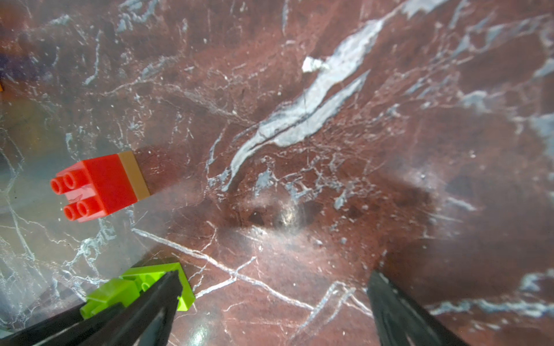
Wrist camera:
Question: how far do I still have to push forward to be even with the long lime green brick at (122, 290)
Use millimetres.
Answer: 27 mm.

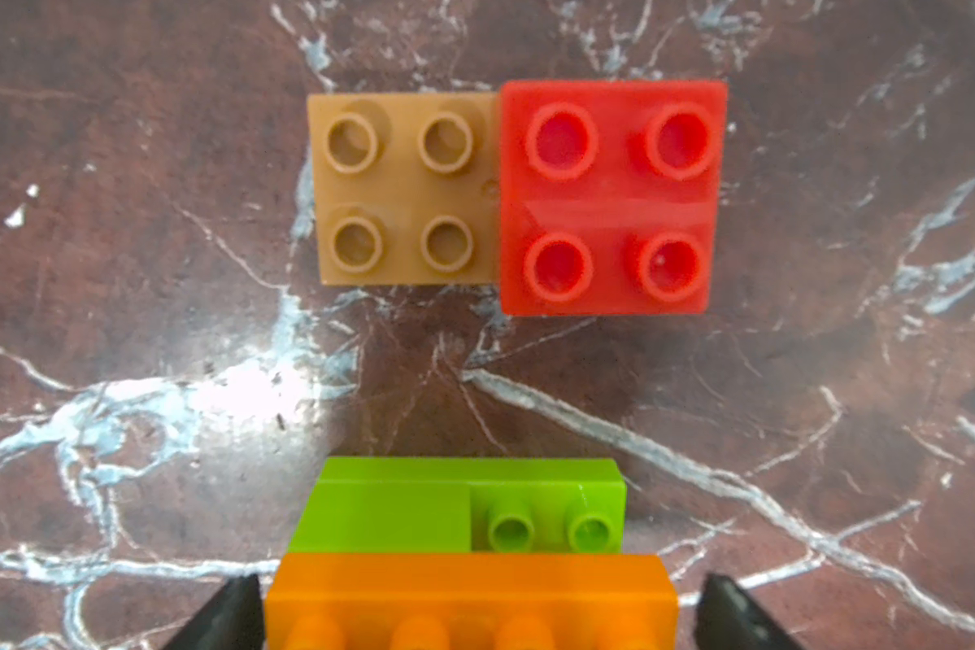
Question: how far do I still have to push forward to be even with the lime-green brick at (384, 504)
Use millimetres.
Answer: 12 mm.

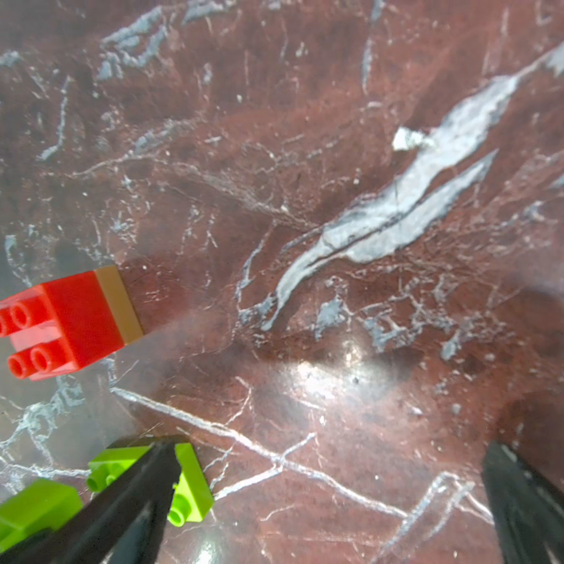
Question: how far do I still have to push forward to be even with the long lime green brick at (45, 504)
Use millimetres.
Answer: 15 mm.

